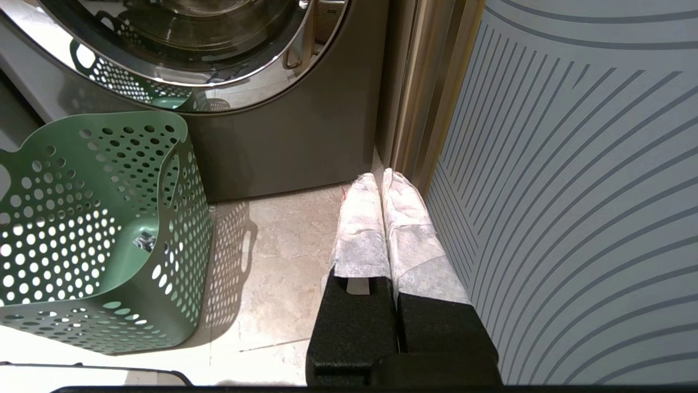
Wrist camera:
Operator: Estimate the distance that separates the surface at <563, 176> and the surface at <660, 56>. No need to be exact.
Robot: 8 centimetres
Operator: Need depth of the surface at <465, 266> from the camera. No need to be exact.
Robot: 38 centimetres
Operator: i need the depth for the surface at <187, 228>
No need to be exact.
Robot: 63 centimetres
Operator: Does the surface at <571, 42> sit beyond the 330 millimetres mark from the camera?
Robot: no
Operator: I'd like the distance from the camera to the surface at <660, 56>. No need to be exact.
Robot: 16 centimetres
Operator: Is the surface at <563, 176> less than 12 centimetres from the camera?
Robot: no
